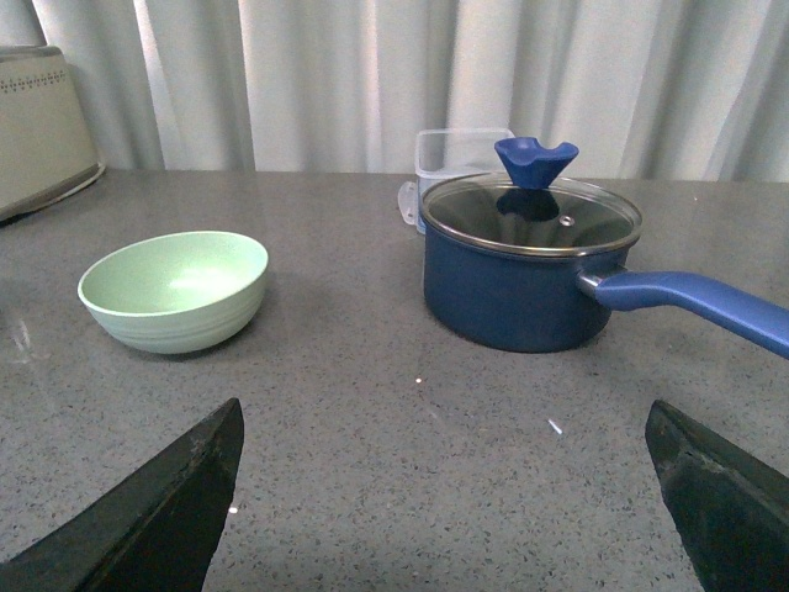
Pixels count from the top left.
Question: Suppose a light puff of air blows the long blue handle at x=752, y=317 slightly toward the camera's left. Do the long blue handle at x=752, y=317 and the dark blue saucepan at x=527, y=274 end up closer together or further apart?
Answer: Closer together

Question: If the image is turned a quarter turn counterclockwise, does the long blue handle at x=752, y=317 end up lower or higher than the dark blue saucepan at x=527, y=274?
Answer: Higher

